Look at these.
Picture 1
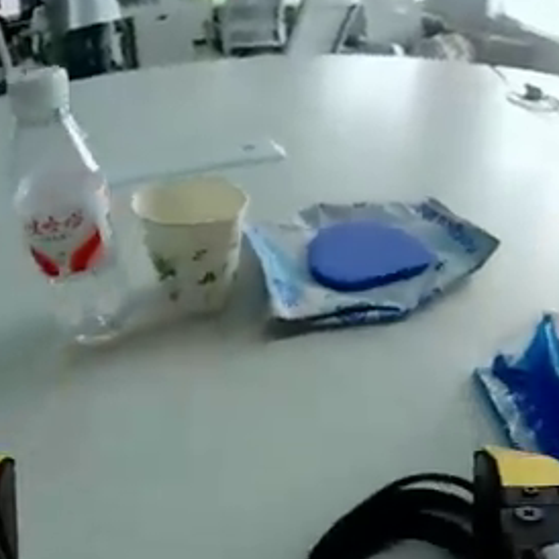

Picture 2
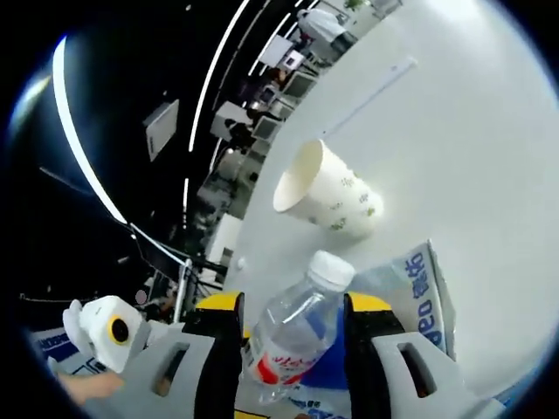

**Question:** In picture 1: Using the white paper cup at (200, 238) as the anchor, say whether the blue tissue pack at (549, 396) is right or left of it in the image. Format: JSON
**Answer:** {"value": "right"}

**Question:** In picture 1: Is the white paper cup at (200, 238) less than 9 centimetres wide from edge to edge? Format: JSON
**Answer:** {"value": true}

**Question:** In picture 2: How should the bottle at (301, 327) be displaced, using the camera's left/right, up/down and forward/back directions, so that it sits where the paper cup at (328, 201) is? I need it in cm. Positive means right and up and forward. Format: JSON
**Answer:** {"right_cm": 1.8, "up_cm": 8.3, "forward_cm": 1.8}

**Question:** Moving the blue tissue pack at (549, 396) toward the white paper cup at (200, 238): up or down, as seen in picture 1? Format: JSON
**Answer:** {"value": "up"}

